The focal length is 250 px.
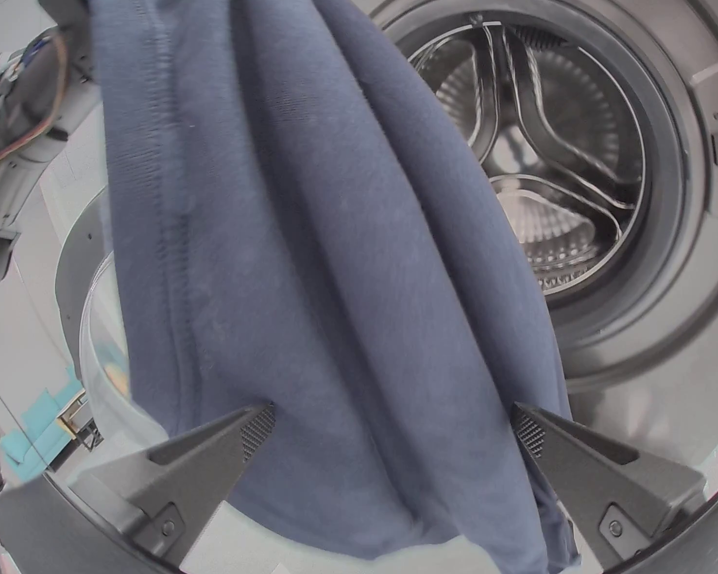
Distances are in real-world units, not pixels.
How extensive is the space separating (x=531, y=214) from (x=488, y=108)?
8.20 inches

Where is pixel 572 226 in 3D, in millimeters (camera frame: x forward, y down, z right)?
(354, -109, 384)

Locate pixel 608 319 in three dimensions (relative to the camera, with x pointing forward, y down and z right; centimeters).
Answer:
(15.2, 3.0, 20.9)

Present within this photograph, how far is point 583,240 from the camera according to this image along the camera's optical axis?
349 millimetres

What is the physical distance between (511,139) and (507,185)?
88 mm

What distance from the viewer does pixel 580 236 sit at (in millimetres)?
349

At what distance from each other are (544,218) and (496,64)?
0.938ft

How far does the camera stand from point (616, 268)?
16.4cm

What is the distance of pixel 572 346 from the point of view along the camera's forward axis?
0.19 metres

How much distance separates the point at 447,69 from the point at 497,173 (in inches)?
8.44

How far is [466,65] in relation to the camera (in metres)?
0.32

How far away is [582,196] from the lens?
313 mm

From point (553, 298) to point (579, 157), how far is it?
265mm

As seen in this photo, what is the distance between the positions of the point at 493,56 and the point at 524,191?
0.798 feet

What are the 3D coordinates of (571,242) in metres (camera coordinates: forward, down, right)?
(0.365, -0.081, 0.389)

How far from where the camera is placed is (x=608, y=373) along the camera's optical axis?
0.17 meters

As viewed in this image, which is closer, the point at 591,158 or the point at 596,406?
the point at 596,406

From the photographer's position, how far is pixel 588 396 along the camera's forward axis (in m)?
0.20

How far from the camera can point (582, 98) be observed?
23.7cm
